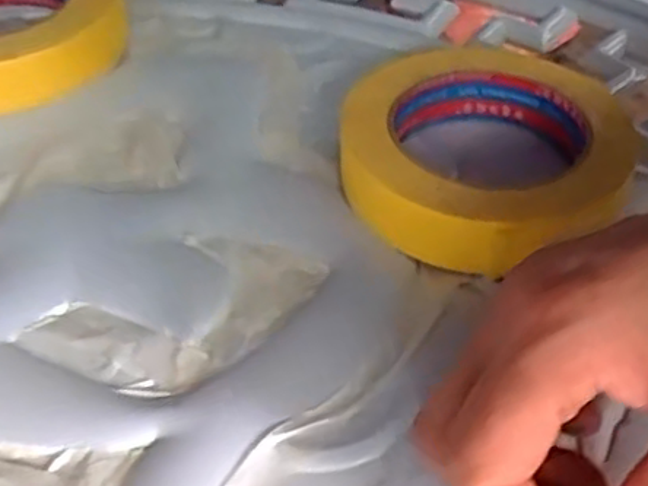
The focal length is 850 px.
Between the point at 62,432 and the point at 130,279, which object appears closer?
the point at 62,432

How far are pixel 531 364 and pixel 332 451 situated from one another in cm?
8.6

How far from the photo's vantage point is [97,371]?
281mm

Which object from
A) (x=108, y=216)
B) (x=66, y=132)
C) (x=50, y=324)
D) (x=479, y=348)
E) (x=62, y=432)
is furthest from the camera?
(x=66, y=132)

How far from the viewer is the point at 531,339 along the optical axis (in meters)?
0.188

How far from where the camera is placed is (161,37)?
1.412 feet

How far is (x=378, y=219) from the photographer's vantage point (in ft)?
1.016

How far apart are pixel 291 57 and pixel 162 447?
0.222 meters

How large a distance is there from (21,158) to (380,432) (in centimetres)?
19.6

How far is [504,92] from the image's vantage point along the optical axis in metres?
0.358

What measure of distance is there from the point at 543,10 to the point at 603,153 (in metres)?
0.161

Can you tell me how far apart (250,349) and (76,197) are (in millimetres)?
104

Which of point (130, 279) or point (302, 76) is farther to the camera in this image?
point (302, 76)

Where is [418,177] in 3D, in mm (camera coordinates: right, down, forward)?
(34, -23, 296)

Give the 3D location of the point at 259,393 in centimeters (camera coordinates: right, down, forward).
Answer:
(-1.9, 4.7, 26.8)

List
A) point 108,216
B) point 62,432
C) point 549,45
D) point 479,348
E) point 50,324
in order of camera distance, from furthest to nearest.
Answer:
1. point 549,45
2. point 108,216
3. point 50,324
4. point 62,432
5. point 479,348

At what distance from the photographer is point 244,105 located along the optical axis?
15.17 inches

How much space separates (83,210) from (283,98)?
0.106 m

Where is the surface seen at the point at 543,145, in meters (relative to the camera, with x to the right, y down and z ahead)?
(0.096, -0.043, 0.360)

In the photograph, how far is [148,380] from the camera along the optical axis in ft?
0.909

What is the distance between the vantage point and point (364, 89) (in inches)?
13.59

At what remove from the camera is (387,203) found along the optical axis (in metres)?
0.300

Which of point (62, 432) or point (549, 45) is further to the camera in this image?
point (549, 45)
